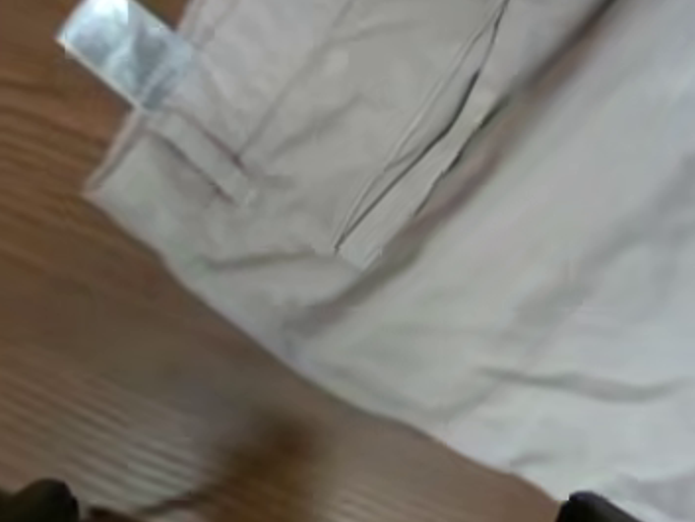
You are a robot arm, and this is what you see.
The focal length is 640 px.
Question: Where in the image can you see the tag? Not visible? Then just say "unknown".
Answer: (125, 42)

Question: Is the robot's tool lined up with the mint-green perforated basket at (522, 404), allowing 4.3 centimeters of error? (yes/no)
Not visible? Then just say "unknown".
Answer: unknown

